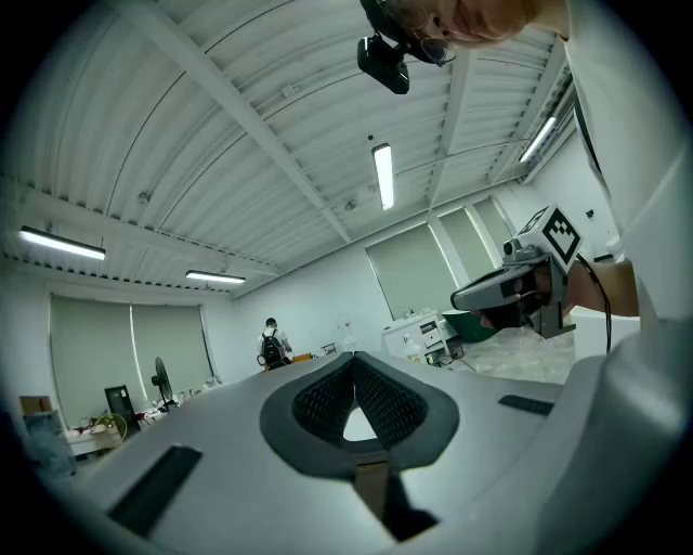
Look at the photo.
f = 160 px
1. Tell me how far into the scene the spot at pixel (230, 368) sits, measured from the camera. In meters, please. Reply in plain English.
Depth: 3.23 metres.
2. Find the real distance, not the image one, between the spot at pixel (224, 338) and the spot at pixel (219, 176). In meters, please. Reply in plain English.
It's about 3.93 metres.
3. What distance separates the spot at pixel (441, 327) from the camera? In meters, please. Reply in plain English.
2.80 metres, roughly.
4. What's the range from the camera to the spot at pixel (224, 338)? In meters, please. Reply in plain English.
I'd say 3.46 metres.
